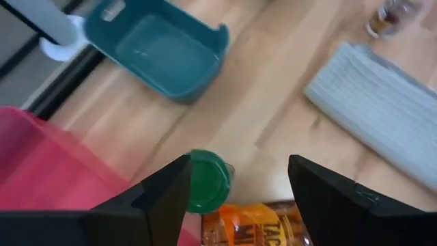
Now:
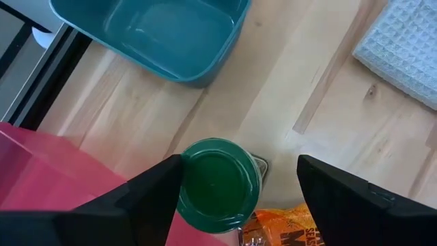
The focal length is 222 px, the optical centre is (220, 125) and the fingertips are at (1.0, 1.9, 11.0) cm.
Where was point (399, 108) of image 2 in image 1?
[336, 137]
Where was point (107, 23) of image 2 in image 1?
[119, 47]
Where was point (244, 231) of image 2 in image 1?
[205, 220]
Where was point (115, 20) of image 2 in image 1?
[127, 45]
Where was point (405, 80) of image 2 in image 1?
[340, 116]
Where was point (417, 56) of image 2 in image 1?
[346, 99]
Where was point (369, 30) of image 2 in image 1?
[315, 77]
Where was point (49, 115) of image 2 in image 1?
[60, 112]
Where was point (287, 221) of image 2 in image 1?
[242, 216]
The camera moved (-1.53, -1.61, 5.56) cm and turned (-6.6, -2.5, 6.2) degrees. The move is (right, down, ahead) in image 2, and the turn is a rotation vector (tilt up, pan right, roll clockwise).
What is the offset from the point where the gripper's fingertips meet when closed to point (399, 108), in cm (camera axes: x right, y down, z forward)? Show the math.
In image 1: (336, 137)
Lens distortion: small
Without the rotation = (336, 137) rotated by (6.6, 2.5, -6.2) degrees = (348, 98)
Disparity in x = 348 - 399 = -51 px
Pixels from centre = 348 - 220 = 128 px
Depth = (focal length · move right - pixels from centre · move ahead) / disparity = (222 · (-1.53) - 128 · 5.56) / (-51) = (-339.66 - 711.68) / (-51) = -1051.34 / (-51) = 20.6 cm
Right of the camera ≈ 16.9 cm
Down from the camera ≈ -1.5 cm
From the fingertips = (right, down, depth) - fingertips = (16.9, -1.5, 20.6) - (1.0, 1.9, 11.0) = (15.9, -3.4, 9.6) cm
Between the fingers? no
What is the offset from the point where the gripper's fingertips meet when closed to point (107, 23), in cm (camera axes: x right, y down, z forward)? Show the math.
In image 1: (119, 47)
Lens distortion: small
Without the rotation = (119, 47) rotated by (6.6, 2.5, -6.2) degrees = (117, 30)
Disparity in x = 117 - 107 = 10 px
Pixels from centre = 117 - 220 = -103 px
Depth = (focal length · move right - pixels from centre · move ahead) / disparity = (222 · (-1.53) - (-103) · 5.56) / 10 = (-339.66 - (-572.68)) / 10 = 233.02 / 10 = 23.3 cm
Right of the camera ≈ -12.0 cm
Down from the camera ≈ -10.8 cm
From the fingertips = (right, down, depth) - fingertips = (-12.0, -10.8, 23.3) - (1.0, 1.9, 11.0) = (-13.0, -12.7, 12.3) cm
Between the fingers? no
